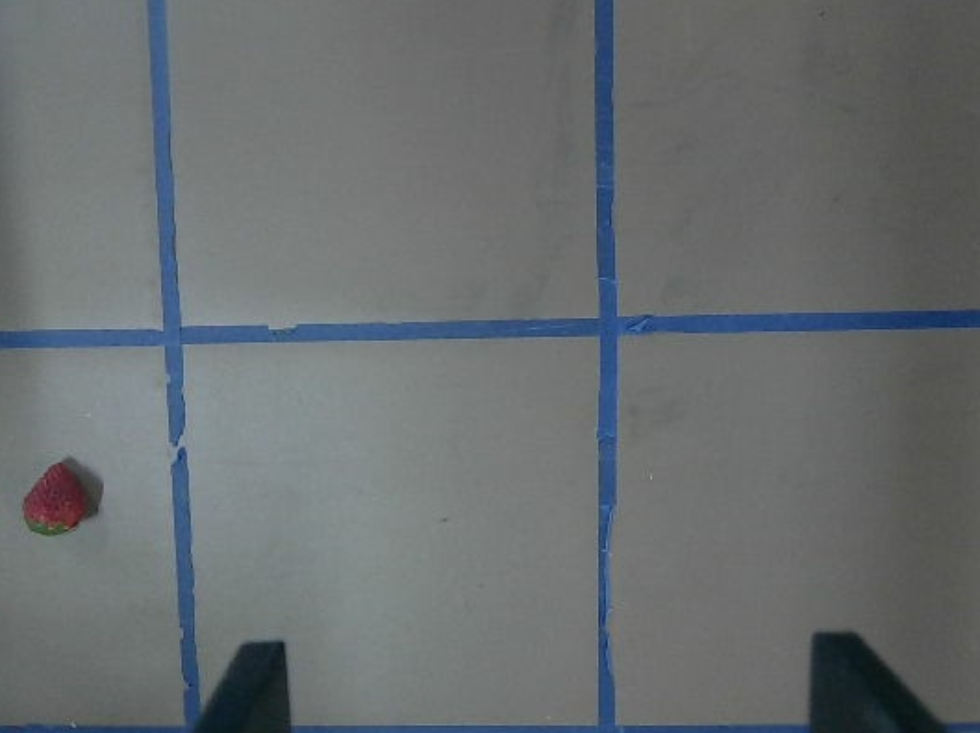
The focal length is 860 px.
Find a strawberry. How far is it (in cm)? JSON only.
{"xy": [54, 504], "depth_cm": 46.8}
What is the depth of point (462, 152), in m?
0.468
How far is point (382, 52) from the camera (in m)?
0.464
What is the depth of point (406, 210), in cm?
47.2
